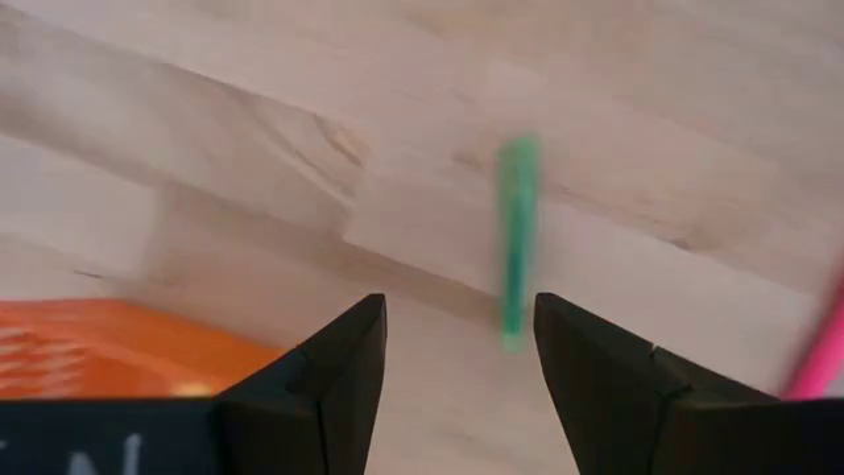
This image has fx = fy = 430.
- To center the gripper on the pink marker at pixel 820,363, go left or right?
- right
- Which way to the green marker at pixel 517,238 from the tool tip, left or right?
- right
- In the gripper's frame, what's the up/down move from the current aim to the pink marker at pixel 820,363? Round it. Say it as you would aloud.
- five centimetres down
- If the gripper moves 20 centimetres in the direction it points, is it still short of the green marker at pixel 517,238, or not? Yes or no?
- no
